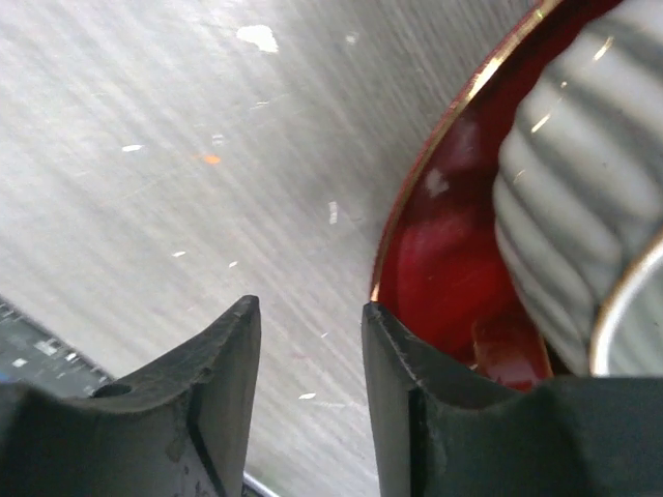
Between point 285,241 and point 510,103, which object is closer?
point 510,103

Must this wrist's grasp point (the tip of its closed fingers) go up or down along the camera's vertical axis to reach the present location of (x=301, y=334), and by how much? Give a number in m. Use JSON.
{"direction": "down", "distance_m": 0.022}

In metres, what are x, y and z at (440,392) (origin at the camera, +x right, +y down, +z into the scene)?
(0.018, 0.023, 0.073)

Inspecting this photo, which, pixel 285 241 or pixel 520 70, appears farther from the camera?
pixel 285 241

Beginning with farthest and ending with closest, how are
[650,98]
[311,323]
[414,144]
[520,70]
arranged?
[311,323]
[414,144]
[520,70]
[650,98]

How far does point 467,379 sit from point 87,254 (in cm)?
17.7

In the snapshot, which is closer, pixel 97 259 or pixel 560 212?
pixel 560 212

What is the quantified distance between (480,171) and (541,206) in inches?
2.02

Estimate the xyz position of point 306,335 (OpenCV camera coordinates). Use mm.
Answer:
(-12, 42, 216)

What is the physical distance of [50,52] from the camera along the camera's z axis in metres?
0.140

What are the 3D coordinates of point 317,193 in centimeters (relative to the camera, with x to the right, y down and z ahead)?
(-0.5, -2.0, 16.4)

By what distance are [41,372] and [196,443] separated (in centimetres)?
24.5

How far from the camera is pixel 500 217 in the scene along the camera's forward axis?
10.9 cm

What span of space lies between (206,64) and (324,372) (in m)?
0.158

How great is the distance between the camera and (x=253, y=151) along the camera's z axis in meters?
0.156

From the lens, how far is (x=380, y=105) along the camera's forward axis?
0.141 meters

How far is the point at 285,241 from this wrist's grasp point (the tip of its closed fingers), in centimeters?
4.0

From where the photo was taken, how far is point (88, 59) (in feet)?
0.461

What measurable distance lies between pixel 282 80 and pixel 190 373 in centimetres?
9.5

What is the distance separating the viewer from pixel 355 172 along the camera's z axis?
158 mm

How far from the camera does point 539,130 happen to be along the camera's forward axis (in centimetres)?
9.2

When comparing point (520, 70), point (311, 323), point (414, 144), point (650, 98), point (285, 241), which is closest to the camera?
point (650, 98)

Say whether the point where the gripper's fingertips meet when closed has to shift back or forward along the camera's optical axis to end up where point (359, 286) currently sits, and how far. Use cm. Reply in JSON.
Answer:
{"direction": "forward", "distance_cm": 4.3}

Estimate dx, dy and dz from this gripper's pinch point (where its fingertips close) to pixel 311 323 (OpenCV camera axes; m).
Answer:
(-0.002, 0.015, 0.061)

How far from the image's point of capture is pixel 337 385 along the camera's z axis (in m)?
0.240

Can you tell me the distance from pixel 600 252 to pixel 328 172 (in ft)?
0.321

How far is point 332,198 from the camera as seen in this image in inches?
6.50
